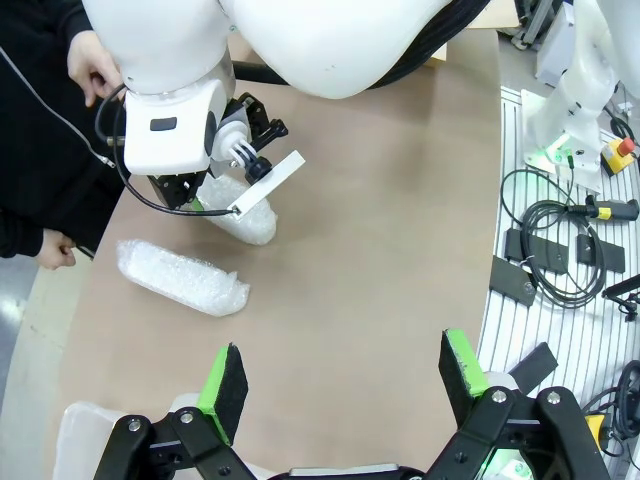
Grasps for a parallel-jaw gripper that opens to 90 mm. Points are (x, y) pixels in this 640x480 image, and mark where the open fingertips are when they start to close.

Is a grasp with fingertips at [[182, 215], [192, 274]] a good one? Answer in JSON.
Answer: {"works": false, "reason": "finger_hits_object"}

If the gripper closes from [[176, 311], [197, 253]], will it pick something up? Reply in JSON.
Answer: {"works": true}

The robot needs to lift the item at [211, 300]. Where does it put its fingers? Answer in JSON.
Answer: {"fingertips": [[163, 304], [183, 250]]}

